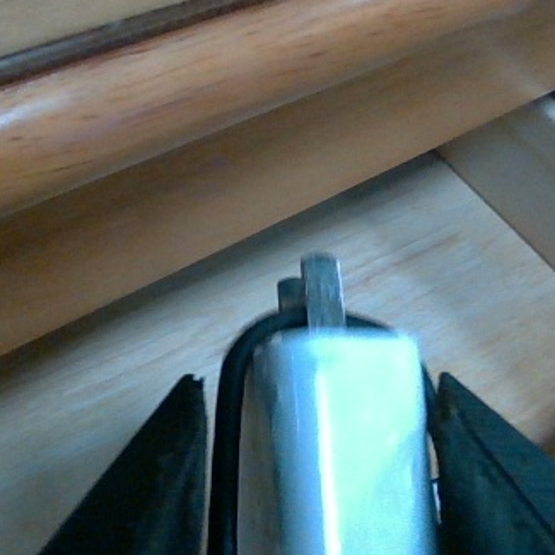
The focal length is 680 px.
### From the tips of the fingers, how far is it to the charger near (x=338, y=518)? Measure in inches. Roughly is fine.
1 inch.

